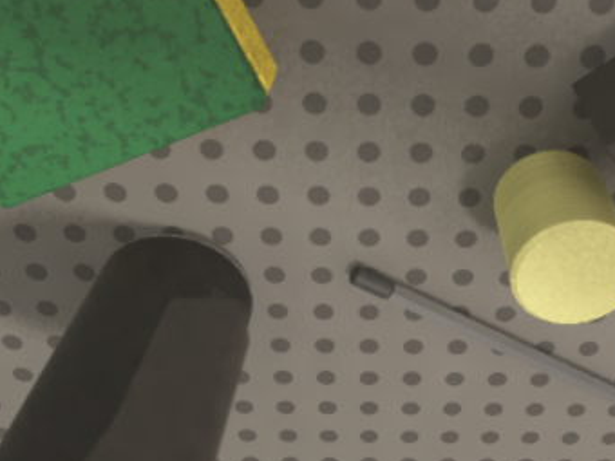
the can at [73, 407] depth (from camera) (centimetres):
19
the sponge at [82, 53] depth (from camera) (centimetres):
19
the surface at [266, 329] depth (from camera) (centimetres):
27
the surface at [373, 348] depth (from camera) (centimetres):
27
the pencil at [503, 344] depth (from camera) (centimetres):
25
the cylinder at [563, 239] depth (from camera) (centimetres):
18
